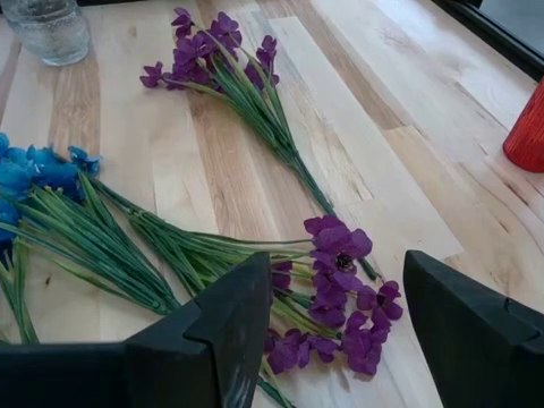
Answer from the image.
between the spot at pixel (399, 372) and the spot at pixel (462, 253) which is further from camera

spot at pixel (462, 253)

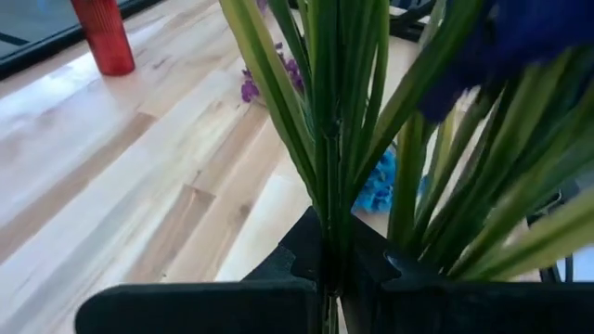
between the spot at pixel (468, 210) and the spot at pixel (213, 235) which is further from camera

spot at pixel (213, 235)

